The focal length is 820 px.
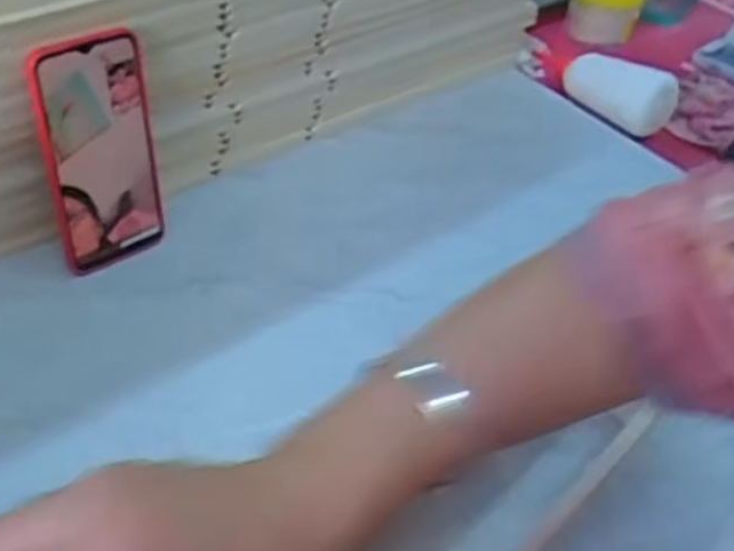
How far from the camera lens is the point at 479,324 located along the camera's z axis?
14.53 inches

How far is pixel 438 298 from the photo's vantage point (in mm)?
612

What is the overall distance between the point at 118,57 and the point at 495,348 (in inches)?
12.11

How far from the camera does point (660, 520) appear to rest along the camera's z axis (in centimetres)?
51.3

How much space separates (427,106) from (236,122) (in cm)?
21.7

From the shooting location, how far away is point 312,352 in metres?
0.56

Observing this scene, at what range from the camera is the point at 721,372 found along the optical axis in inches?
14.93

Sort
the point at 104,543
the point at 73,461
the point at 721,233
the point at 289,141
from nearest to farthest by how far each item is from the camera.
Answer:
the point at 104,543, the point at 721,233, the point at 73,461, the point at 289,141

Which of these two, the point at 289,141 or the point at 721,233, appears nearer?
the point at 721,233

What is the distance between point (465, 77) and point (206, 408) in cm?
45.9

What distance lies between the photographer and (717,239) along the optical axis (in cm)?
35.3

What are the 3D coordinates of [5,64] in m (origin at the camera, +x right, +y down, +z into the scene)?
(-0.220, -0.128, 0.465)

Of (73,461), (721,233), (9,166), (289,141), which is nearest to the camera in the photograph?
(721,233)

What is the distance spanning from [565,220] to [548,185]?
5.0cm

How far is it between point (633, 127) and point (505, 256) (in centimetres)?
26.2

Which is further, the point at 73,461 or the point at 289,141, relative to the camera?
the point at 289,141

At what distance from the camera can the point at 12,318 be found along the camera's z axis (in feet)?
1.71

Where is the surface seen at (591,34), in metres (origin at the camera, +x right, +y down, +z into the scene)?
(0.252, -0.274, 0.945)

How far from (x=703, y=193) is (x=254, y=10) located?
344 millimetres

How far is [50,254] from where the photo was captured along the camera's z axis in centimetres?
56.4

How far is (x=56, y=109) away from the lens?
49.4 centimetres

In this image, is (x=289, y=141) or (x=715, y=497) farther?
(x=289, y=141)

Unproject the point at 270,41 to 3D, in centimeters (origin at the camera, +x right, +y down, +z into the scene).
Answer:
(-7.4, -18.0, 61.2)
